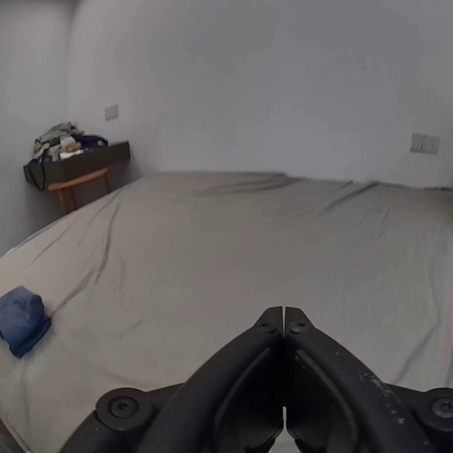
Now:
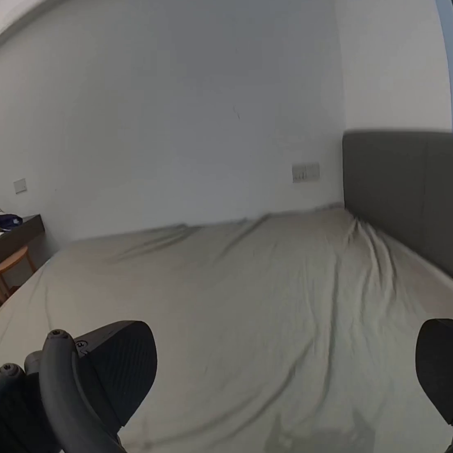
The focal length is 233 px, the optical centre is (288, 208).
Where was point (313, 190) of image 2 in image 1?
[428, 167]
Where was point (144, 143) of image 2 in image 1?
[256, 82]
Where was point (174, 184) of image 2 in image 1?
[282, 130]
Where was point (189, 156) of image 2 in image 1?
[303, 103]
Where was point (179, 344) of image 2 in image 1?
[265, 296]
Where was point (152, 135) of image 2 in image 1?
[265, 75]
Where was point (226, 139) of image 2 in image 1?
[346, 92]
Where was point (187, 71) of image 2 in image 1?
[310, 16]
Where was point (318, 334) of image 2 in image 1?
[441, 321]
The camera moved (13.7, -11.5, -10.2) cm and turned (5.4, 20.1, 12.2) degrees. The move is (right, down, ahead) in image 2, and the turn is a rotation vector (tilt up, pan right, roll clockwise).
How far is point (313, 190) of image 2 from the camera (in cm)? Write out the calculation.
Same point in image 1: (428, 167)
Lens distortion: too large to triangulate
Depth: about 149.8 cm
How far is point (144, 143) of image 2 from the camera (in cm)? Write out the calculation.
Same point in image 1: (256, 82)
Lens distortion: too large to triangulate
Depth: about 118.0 cm
